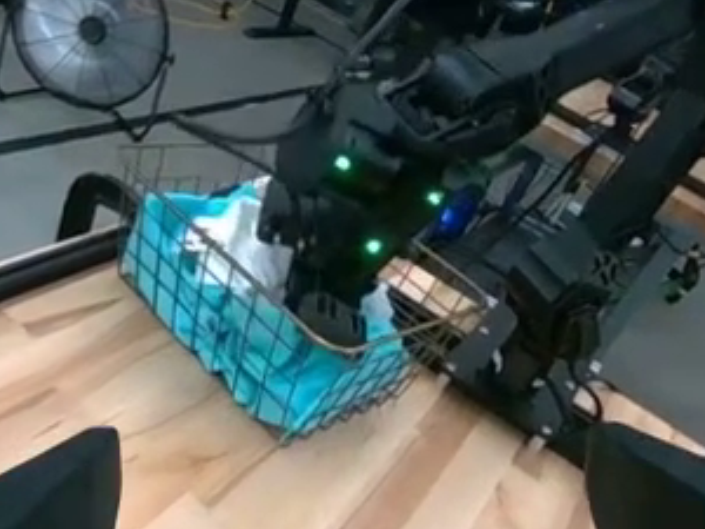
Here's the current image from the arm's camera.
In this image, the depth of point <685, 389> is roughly 307.9 cm.
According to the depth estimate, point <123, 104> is 300.1 cm from the camera.
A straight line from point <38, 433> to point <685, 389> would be 301.5 cm long.
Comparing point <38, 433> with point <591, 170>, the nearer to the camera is point <38, 433>.
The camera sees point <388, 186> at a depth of 54.5 cm.
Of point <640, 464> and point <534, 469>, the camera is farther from point <534, 469>.
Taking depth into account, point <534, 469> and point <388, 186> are 32.9 cm apart.
